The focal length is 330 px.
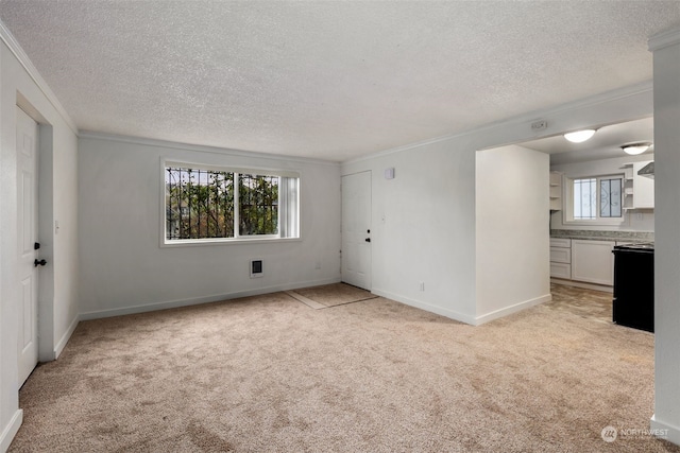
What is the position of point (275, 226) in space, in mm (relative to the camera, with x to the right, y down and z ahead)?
(-1095, 0, 5609)

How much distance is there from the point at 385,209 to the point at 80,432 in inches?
161

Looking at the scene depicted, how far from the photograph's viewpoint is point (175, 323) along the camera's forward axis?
3.88m

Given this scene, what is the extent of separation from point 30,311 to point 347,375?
259 centimetres

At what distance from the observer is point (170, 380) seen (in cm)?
253

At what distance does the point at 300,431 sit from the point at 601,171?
6.45 m

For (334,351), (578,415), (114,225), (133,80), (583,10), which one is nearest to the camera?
(583,10)

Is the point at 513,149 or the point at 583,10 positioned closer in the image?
the point at 583,10

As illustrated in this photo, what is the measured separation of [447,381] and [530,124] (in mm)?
2542

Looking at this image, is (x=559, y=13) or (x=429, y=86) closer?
(x=559, y=13)

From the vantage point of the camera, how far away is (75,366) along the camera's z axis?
2744 millimetres

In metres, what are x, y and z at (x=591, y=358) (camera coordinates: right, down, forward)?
(2.23, 1.17, 2.93)

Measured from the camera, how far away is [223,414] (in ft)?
6.89

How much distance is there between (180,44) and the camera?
1950 mm

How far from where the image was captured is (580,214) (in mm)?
6234

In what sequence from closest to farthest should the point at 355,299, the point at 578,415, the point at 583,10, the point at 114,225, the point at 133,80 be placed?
the point at 583,10, the point at 578,415, the point at 133,80, the point at 114,225, the point at 355,299

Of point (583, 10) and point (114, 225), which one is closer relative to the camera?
point (583, 10)

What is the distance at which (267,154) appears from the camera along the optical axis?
522cm

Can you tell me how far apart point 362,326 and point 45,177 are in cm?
331

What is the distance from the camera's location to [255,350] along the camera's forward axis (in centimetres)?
309

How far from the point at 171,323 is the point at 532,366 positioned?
3771 millimetres

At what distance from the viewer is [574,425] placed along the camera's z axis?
198 centimetres

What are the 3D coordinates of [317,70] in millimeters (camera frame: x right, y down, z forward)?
(-160, -1092, 2301)
